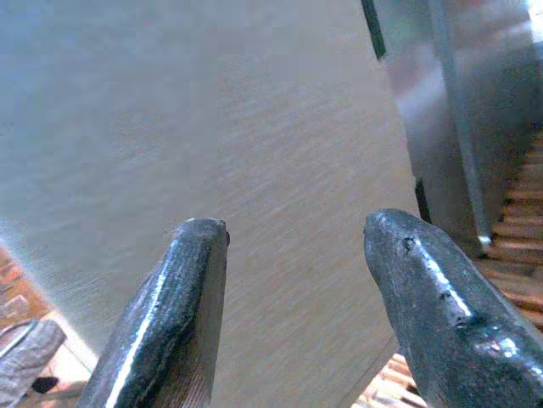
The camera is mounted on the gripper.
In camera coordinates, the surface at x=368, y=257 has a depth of 10.0cm.
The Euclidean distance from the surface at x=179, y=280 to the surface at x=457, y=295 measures 5.1cm.
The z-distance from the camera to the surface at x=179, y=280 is 6.5cm.
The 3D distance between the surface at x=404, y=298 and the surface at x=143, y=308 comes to 5.4cm.
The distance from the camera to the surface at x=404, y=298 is 7.5cm.
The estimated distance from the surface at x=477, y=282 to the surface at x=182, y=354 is 5.5cm.
